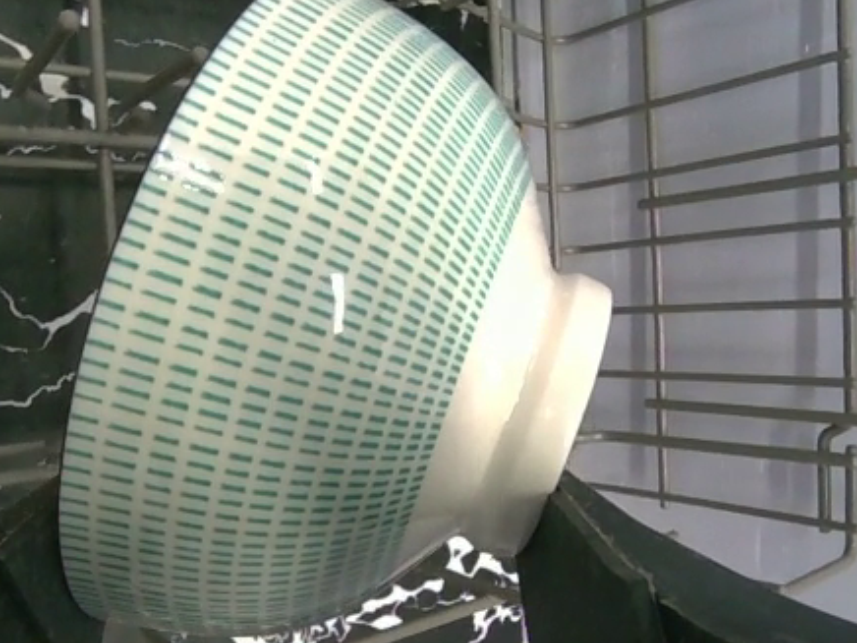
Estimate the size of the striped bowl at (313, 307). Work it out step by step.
Real size ≈ 9.0 cm
Opposite edges: (239, 633), (451, 49)
Size in pixels = √((451 - 239)² + (633 - 49)²) = 621 px
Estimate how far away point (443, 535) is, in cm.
13.1
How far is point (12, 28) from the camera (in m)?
0.279
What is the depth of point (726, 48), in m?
0.335
